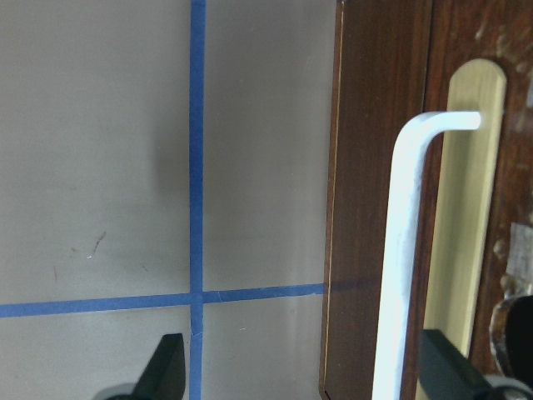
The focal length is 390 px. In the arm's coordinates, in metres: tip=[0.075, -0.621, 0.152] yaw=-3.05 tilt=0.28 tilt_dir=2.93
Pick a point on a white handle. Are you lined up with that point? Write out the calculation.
White handle: at (403, 250)
Where the gripper would land: (234, 238)
Error right in the image ≈ 0.046 m
Error up in the image ≈ 0.035 m (measured parallel to the ground, though from here the point appears below the landing spot)
Image right, in the arm's axes = (cos(yaw), sin(yaw)) = (cos(-3.05), sin(-3.05)) = (-0.996, -0.091)
Image up, in the arm's axes = (-sin(yaw), cos(yaw)) = (0.091, -0.996)
Move = error right × image right + error up × image up = 0.046 × (-0.996, -0.091) + 0.035 × (0.091, -0.996) = (-0.043, -0.039) m
New position = tip + move = (0.075, -0.621) + (-0.043, -0.039) = (0.032, -0.660) m
Distance to move = √((-0.043)² + (-0.039)²) = 0.058 m
Lined up (within 0.02 m)? 0.058 ≥ 0.02, so no
